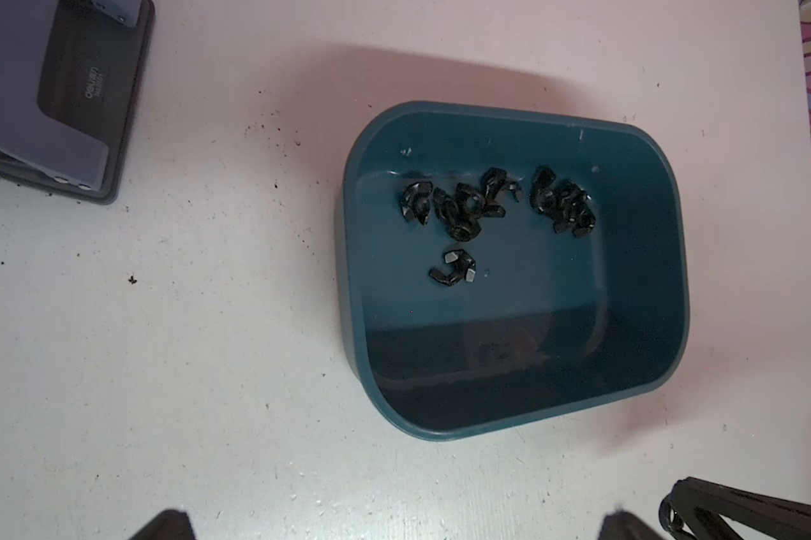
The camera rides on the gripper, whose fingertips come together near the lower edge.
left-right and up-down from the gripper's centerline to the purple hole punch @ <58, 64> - 0.158 metres left, 0.088 metres up.
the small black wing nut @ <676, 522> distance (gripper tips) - 0.306 metres.
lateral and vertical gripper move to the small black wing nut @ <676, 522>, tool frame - 0.201 metres right, 0.184 metres down.
